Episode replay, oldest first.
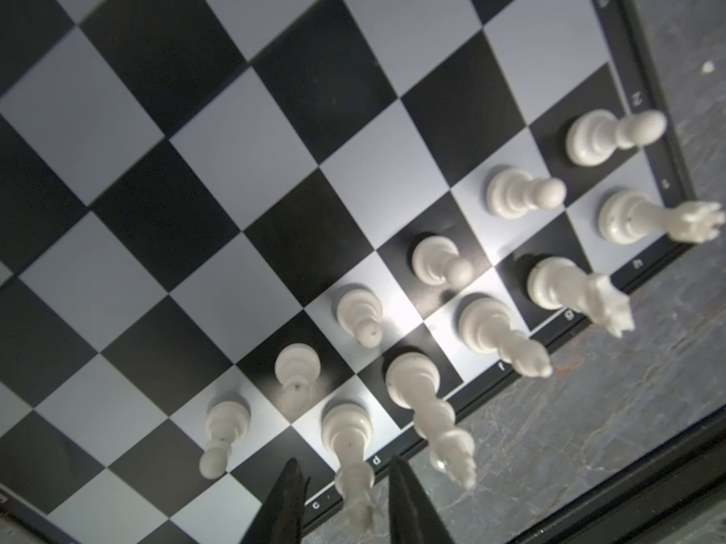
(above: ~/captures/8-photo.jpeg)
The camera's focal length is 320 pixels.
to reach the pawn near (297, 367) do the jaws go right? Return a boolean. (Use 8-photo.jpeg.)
false
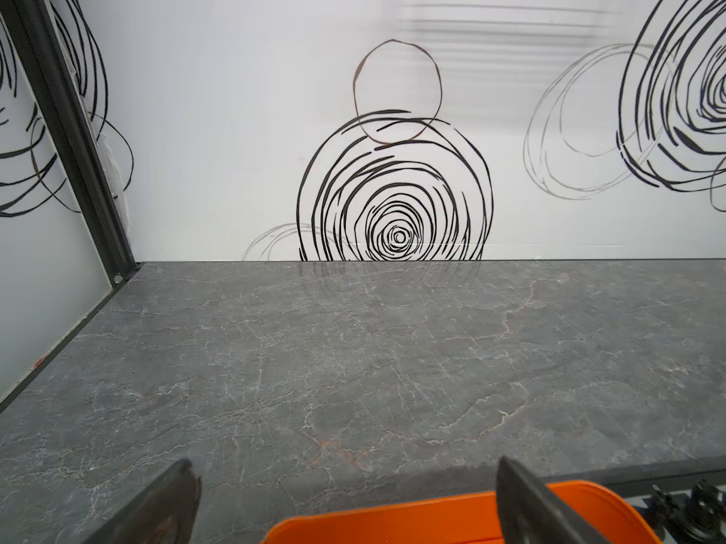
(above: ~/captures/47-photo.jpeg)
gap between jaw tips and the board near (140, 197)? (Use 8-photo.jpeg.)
10.0 centimeters
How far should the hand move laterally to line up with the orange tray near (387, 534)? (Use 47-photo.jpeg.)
2.2 centimeters to the right
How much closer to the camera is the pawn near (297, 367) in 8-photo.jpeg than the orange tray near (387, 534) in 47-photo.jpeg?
5.7 centimeters
